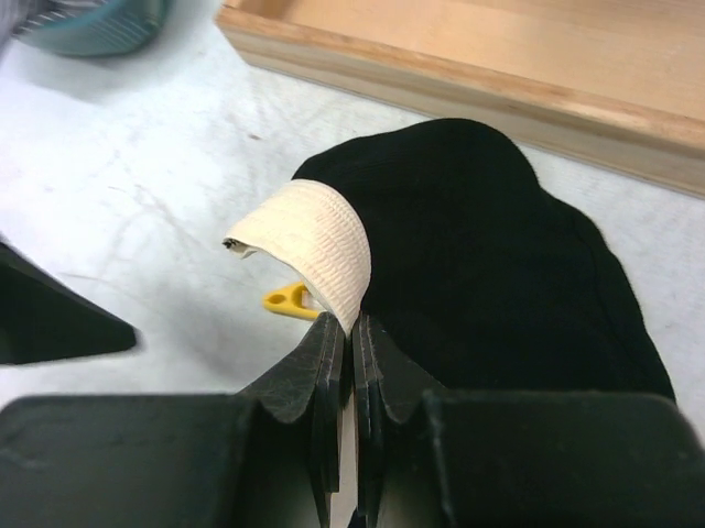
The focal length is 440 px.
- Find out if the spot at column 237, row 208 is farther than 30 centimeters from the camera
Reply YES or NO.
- YES
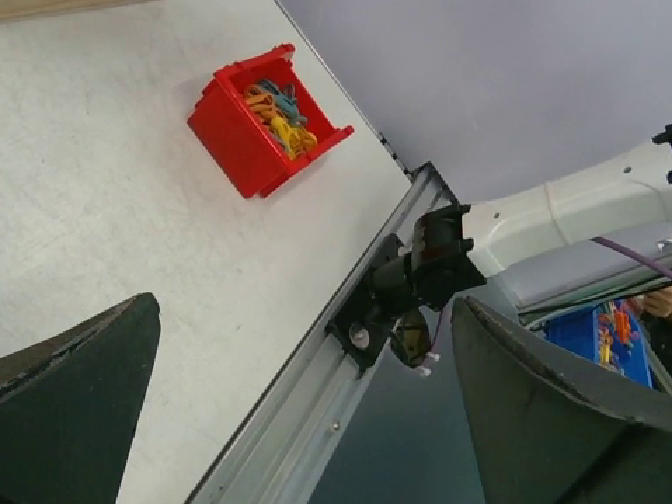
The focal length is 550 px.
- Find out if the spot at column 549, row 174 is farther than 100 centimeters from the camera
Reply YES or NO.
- NO
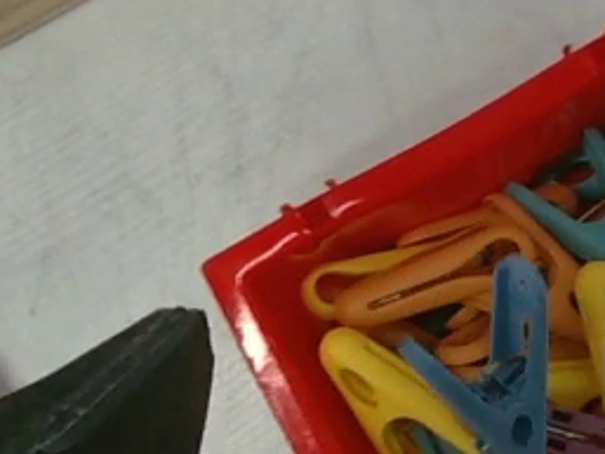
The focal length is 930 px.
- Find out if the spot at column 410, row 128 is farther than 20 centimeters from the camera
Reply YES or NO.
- YES
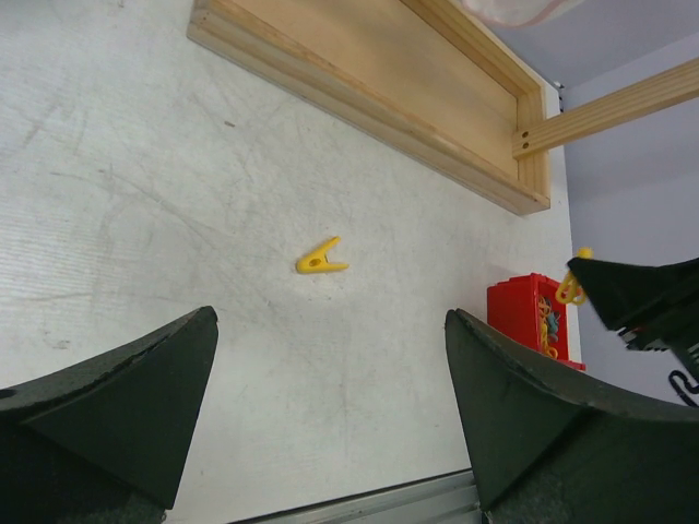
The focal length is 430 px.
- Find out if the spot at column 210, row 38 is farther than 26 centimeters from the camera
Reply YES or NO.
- YES
